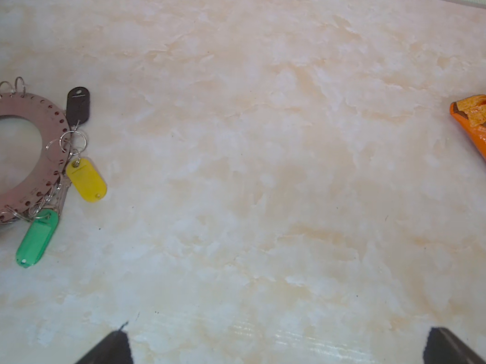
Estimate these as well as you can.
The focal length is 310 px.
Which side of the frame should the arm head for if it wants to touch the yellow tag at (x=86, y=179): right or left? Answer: left
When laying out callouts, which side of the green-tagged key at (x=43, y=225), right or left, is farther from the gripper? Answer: left
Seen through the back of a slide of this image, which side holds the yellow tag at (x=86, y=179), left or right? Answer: right
